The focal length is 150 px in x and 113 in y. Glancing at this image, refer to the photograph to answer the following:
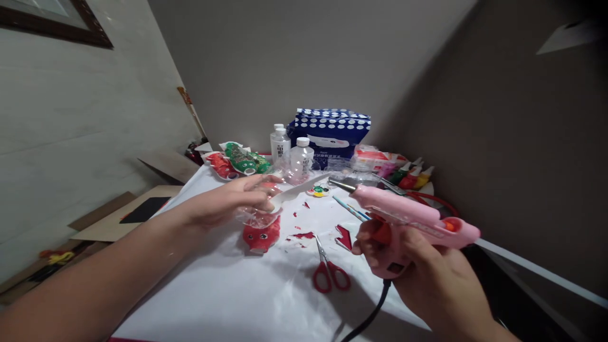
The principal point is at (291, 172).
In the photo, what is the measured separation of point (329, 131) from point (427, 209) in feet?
1.183

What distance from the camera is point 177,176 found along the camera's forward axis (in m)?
1.740

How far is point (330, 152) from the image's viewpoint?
512 millimetres

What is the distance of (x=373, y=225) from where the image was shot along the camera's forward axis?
160 millimetres

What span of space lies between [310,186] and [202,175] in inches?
19.77

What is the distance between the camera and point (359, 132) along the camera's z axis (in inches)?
16.39

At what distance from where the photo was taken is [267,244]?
25.0 cm

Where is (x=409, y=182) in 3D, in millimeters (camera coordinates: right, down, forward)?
(327, 38, 413)

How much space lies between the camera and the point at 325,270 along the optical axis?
246mm

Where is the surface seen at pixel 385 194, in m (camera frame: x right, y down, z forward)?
(0.083, 0.027, 0.132)

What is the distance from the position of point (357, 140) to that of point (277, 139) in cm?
24.1

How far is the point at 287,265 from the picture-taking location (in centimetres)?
25.3

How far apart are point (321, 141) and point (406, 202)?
39.8 cm

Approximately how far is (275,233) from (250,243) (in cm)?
4.5

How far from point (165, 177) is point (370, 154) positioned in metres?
2.076

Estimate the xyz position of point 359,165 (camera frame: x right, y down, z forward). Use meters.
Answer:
(0.230, -0.031, 0.507)

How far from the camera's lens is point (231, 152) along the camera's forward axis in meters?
0.468

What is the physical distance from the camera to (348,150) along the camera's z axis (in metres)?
0.495
